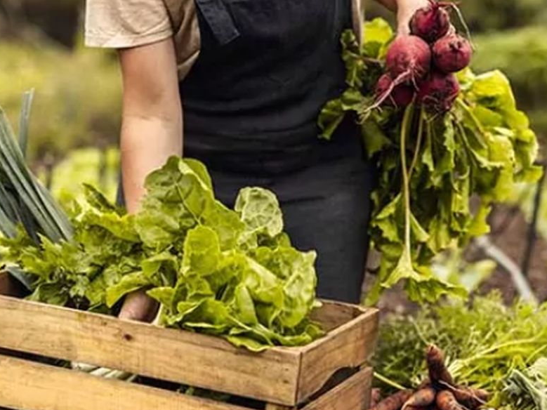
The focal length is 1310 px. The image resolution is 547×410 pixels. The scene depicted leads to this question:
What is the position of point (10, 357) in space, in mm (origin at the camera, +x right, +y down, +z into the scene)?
(-649, 376, 3238)

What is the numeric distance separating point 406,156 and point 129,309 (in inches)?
42.6

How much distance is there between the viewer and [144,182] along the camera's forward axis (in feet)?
11.0

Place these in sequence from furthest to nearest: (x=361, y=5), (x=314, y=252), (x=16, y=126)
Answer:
(x=16, y=126) > (x=361, y=5) > (x=314, y=252)

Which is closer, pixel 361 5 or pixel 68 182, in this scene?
pixel 361 5

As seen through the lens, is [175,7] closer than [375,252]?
Yes

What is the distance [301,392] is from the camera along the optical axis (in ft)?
9.69

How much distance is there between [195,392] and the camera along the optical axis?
10.2ft

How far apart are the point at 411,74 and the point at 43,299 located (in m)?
1.10

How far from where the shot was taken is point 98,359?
3120mm

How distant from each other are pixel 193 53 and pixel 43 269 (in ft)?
2.58

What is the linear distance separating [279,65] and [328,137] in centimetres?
27

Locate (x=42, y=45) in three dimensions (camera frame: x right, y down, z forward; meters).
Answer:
(-2.95, -2.03, 16.87)

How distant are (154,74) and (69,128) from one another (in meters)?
6.64

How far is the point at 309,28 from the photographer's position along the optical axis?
374cm

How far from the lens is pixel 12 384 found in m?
3.25

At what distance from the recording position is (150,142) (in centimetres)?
353

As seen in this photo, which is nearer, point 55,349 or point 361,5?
point 55,349

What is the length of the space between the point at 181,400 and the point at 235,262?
0.35m

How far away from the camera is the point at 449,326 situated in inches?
161

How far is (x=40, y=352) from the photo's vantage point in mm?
3202

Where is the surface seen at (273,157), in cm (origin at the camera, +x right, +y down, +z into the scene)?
(0, -14, 395)

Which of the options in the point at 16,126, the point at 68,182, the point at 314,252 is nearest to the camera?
the point at 314,252
